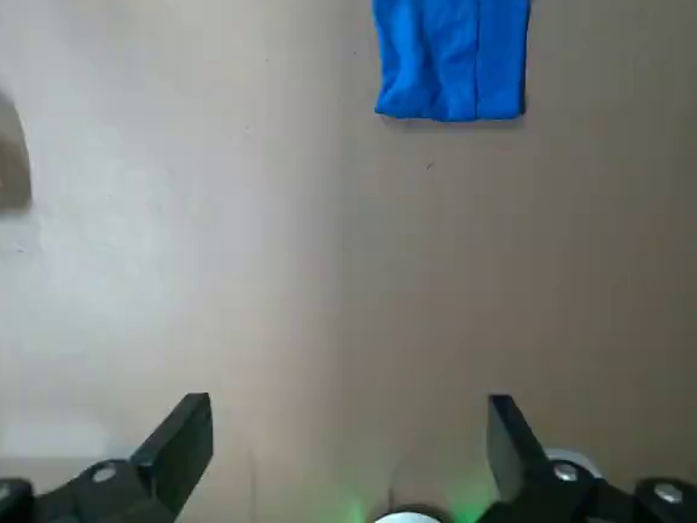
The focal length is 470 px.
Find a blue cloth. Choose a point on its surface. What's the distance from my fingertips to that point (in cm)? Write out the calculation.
Where the fingertips would meet: pixel (352, 399), depth: about 15.6 cm
Blue cloth: pixel (453, 39), depth: about 52.7 cm
Forward = object depth - fingertip depth = 52.7 - 15.6 = 37.1 cm
Right of the fingertips: about 9.4 cm
Down from the fingertips: about -27.6 cm
Total distance = sqrt(forward^2 + right^2 + down^2) = sqrt(37.1^2 + 9.4^2 + (-27.6)^2) = 47.2 cm
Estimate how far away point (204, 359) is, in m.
0.641
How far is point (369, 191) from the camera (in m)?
0.580
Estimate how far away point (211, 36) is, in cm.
54.0
